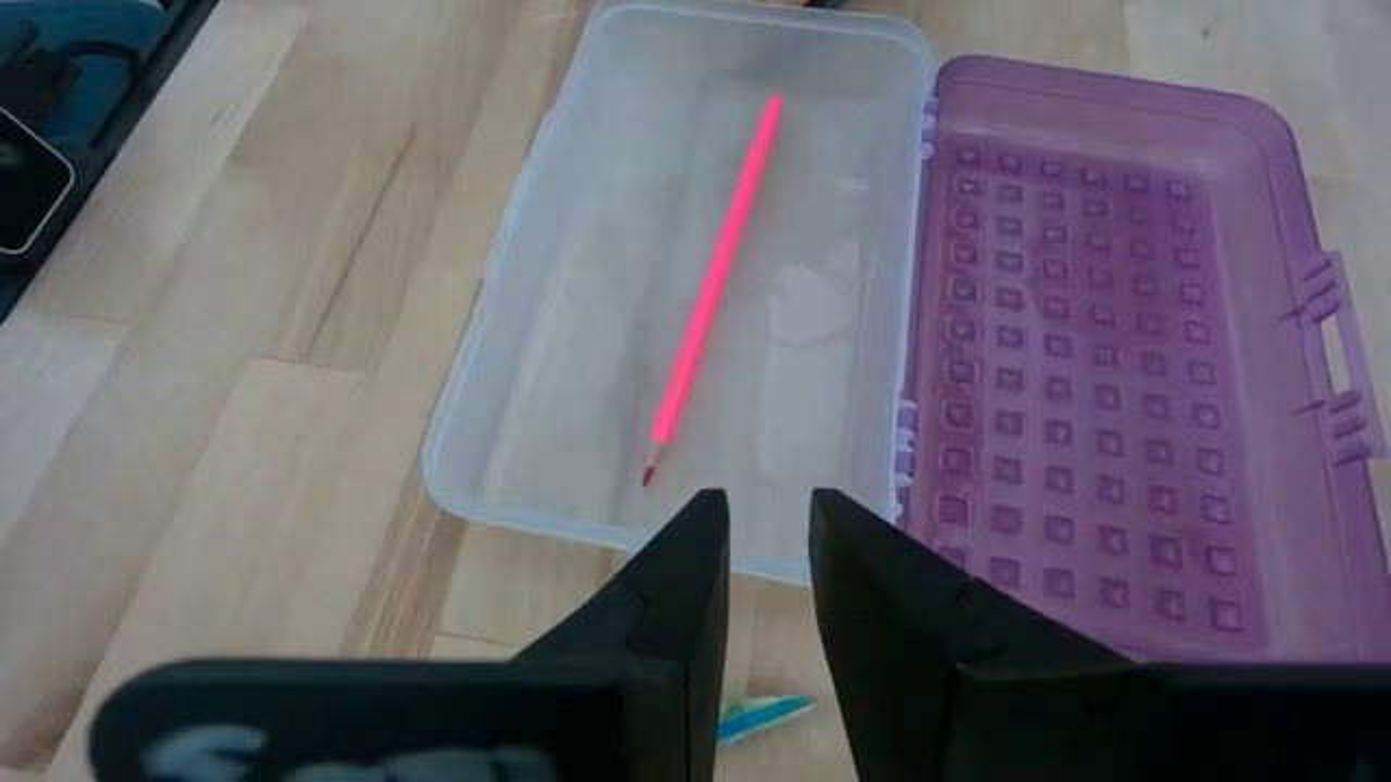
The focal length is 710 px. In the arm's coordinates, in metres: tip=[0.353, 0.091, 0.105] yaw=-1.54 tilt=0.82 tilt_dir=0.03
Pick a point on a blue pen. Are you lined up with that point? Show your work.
Blue pen: pixel (763, 717)
Going straight down, the gripper lands at: (734, 625)
Error right in the image ~ 0.008 m
Error up in the image ~ -0.025 m
Image right, in the arm's axes = (cos(yaw), sin(yaw)) = (cos(-1.54), sin(-1.54)) = (0.031, -1.000)
Image up, in the arm's axes = (-sin(yaw), cos(yaw)) = (1.000, 0.031)
Move = error right * image right + error up * image up = 0.008 * (0.031, -1.000) + (-0.025) * (1.000, 0.031) = (-0.025, -0.009) m
Target = tip + move = (0.353, 0.091) + (-0.025, -0.009) = (0.328, 0.082) m
Distance to move = sqrt((-0.025)**2 + (-0.009)**2) = 0.027 m
Lined up (within 0.02 m)? 0.027 >= 0.02, so no
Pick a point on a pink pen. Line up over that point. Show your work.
Pink pen: pixel (711, 298)
Going straight down, the gripper lands at: (734, 625)
Error right in the image ~ -0.007 m
Error up in the image ~ 0.113 m
Image right, in the arm's axes = (cos(yaw), sin(yaw)) = (cos(-1.54), sin(-1.54)) = (0.031, -1.000)
Image up, in the arm's axes = (-sin(yaw), cos(yaw)) = (1.000, 0.031)
Move = error right * image right + error up * image up = -0.007 * (0.031, -1.000) + 0.113 * (1.000, 0.031) = (0.113, 0.011) m
Target = tip + move = (0.353, 0.091) + (0.113, 0.011) = (0.466, 0.102) m
Distance to move = sqrt(0.113**2 + 0.011**2) = 0.114 m
Lined up before moving (within 0.02 m)? 0.114 >= 0.02, so no
